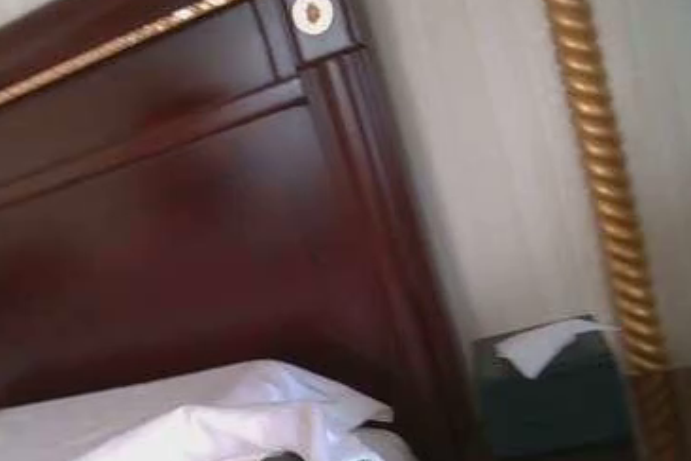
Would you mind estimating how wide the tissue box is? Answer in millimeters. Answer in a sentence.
The physical width of the tissue box comes out to 134 millimeters.
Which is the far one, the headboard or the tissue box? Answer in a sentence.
Of the headboard and the tissue box, the one sitting further away is the headboard.
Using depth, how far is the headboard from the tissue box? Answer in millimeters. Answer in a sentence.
A straight line from the headboard to the tissue box would be 713 millimeters long.
